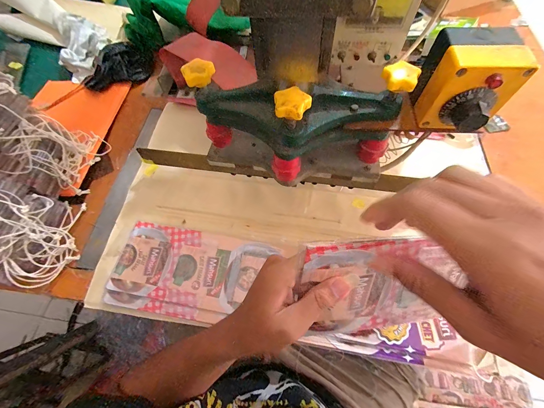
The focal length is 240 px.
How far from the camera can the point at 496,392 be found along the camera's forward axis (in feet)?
3.066

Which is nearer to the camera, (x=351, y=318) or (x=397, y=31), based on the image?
(x=351, y=318)

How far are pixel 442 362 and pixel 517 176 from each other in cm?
37.6

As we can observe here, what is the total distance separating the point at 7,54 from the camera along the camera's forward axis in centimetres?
79.5

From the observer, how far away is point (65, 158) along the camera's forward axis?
49.3 cm

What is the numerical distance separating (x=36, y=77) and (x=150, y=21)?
45.7cm

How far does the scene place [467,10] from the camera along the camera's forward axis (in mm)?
749

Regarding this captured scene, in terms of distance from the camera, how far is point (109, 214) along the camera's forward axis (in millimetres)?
488

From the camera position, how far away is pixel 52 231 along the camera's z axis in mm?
441

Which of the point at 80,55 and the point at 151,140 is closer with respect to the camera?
the point at 151,140

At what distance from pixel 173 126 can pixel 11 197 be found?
0.316m

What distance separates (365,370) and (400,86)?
508mm

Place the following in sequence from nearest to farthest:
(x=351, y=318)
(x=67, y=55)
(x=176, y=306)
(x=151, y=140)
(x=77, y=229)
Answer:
(x=351, y=318)
(x=176, y=306)
(x=77, y=229)
(x=151, y=140)
(x=67, y=55)

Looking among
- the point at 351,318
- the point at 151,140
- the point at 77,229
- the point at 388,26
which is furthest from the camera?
the point at 151,140

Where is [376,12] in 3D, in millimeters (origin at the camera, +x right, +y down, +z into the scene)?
(179, -328, 413)

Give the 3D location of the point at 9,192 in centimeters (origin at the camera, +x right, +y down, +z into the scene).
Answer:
(-43.2, -1.9, 39.7)

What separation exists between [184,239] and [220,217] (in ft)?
0.242

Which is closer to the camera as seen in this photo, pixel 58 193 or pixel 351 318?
pixel 351 318

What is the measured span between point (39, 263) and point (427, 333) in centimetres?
64.4

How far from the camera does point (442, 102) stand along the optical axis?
0.821 feet

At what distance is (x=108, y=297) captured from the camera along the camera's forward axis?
403 millimetres

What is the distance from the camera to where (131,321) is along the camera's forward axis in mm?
1095

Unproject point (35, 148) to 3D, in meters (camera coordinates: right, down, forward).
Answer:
(-0.433, -0.101, 0.442)
